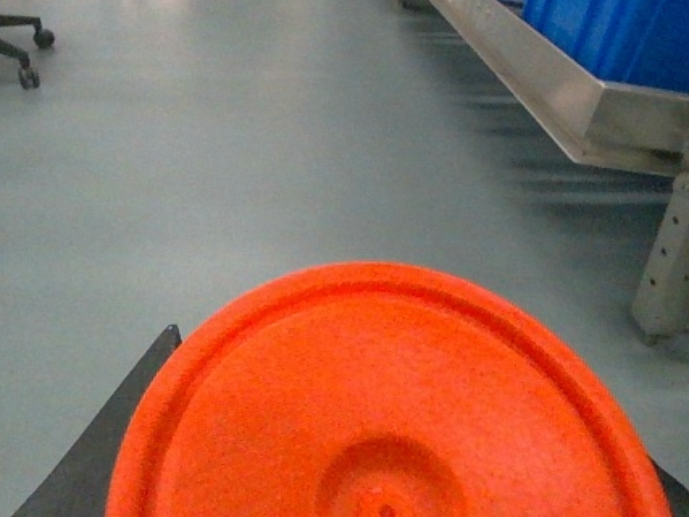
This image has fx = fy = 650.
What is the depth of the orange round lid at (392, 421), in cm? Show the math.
True size ≈ 5.1 cm
Endpoints: (131, 421), (626, 421)
Size in the image = 626 - 131 = 495 px
Depth = focal length × true size / size in the image = 650 × 5.1 / 495 = 6.7 cm
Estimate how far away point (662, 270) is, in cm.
88.3
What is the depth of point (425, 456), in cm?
6.6
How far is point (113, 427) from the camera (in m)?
0.072
